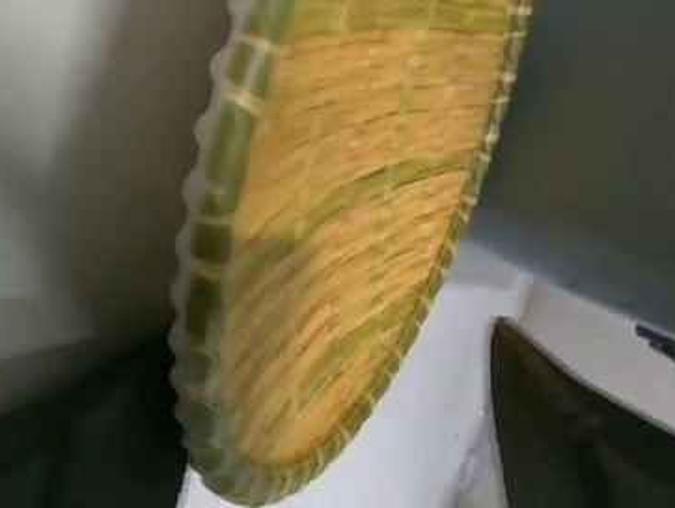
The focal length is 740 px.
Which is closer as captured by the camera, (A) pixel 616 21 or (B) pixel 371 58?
(B) pixel 371 58

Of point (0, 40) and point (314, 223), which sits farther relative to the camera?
point (314, 223)

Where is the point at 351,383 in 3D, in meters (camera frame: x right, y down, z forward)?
(0.004, 0.036, 0.202)

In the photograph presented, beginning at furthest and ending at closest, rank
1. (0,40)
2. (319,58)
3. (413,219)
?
(413,219), (319,58), (0,40)

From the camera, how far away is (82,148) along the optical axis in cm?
10.2

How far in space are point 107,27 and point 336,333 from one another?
11.0 cm

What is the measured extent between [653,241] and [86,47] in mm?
193

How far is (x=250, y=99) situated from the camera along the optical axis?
0.295ft

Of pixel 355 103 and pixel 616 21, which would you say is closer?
pixel 355 103

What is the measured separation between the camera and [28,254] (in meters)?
0.100

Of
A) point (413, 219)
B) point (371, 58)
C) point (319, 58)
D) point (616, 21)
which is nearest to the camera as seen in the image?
point (319, 58)

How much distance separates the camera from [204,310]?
0.330 ft

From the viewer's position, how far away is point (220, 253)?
0.097 m

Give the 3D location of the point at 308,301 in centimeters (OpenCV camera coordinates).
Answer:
(-0.6, 1.1, 16.9)

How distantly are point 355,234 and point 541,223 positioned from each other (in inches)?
3.69

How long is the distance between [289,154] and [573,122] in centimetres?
14.1

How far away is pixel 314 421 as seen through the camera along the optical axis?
0.183m

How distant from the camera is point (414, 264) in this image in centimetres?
22.7

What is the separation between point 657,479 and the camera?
69 mm

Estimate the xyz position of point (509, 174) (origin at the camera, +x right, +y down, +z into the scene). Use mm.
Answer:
(61, -28, 254)

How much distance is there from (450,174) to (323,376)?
8.1cm

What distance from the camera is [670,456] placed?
7.8 centimetres

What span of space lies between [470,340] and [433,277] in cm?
33.9
